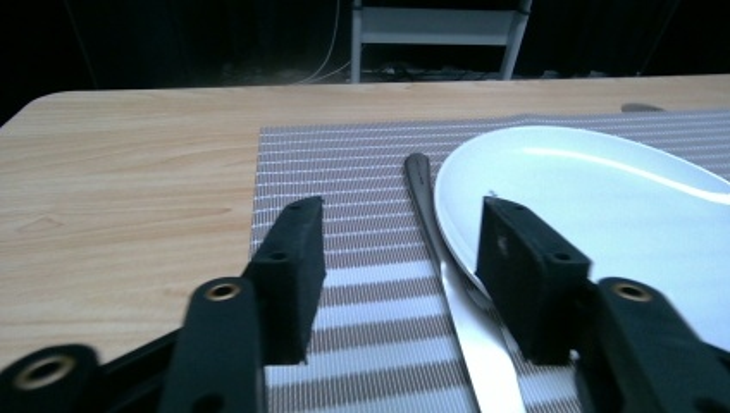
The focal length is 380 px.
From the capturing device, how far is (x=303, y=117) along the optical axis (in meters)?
0.314

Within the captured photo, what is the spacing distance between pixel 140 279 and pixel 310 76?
1781 mm

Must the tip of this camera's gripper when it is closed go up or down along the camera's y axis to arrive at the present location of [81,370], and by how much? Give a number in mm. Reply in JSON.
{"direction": "down", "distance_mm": 17}

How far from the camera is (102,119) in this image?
298 mm

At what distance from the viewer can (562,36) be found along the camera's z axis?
195.7 centimetres

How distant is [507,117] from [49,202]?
1.121 feet

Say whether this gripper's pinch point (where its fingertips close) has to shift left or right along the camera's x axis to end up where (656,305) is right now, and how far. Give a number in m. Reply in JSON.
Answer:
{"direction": "right", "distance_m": 0.040}

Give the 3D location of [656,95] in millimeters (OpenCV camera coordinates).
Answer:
(303, -117, 386)

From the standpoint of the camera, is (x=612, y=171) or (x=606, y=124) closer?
(x=612, y=171)

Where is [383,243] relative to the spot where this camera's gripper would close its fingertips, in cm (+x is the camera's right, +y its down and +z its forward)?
(0.0, 1.3, 9.7)

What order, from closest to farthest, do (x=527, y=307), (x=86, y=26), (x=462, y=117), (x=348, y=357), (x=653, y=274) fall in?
(x=527, y=307) → (x=348, y=357) → (x=653, y=274) → (x=462, y=117) → (x=86, y=26)

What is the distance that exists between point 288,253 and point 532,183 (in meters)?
0.217

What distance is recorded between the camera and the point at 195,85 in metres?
1.275

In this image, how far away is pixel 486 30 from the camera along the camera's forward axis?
5.405 ft

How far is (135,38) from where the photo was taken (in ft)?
3.624

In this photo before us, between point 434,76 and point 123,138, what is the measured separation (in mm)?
1851

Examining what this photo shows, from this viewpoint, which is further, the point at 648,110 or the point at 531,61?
the point at 531,61

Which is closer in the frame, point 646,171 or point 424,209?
point 424,209

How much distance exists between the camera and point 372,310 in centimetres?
17.8

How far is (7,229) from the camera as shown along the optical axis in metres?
0.205

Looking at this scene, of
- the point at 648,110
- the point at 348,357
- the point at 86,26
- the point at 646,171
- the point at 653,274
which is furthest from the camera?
the point at 86,26

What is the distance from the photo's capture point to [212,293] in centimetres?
6.8

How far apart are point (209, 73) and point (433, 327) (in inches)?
61.13

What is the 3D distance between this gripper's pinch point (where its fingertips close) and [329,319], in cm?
7.9

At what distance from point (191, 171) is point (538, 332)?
238 millimetres

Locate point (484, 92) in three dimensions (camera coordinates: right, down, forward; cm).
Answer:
(11.8, -11.5, 37.1)

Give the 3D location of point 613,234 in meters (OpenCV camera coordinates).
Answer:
(0.146, 0.016, 0.219)
